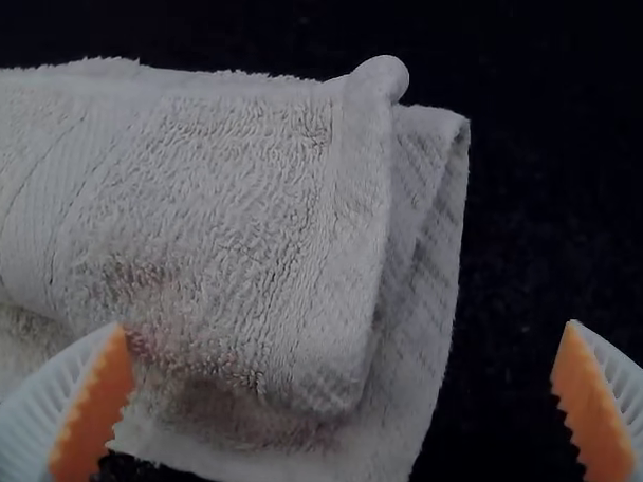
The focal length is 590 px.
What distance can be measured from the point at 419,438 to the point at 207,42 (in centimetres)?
13.9

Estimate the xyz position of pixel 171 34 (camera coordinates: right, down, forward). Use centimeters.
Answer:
(-5.3, -7.2, 18.6)

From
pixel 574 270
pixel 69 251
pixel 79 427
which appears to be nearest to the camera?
pixel 79 427

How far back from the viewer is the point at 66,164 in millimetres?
125

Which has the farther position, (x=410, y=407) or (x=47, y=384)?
(x=410, y=407)

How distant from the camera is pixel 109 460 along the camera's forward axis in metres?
0.12

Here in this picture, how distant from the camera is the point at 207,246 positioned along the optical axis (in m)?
0.11

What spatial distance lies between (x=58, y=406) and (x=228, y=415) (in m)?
0.04

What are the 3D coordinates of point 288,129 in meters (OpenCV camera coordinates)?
(-0.007, -0.023, 0.120)

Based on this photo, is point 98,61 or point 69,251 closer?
point 69,251

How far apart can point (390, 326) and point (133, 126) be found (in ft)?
0.25

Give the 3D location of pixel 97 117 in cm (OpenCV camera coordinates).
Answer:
(-5.6, -3.1, 13.2)

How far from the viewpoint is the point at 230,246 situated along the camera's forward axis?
109mm

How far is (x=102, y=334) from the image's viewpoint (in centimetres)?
11.1

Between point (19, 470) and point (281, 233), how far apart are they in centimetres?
6.6

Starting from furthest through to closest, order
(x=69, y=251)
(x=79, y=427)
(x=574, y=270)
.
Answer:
(x=574, y=270), (x=69, y=251), (x=79, y=427)

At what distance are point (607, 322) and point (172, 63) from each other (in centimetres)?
15.3

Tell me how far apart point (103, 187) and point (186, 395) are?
4.9 cm

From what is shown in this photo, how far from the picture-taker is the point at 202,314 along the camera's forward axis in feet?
0.35

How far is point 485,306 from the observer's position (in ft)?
0.45

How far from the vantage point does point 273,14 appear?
0.613ft

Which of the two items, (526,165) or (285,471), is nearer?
(285,471)

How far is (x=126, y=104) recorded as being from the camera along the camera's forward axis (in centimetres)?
13.3
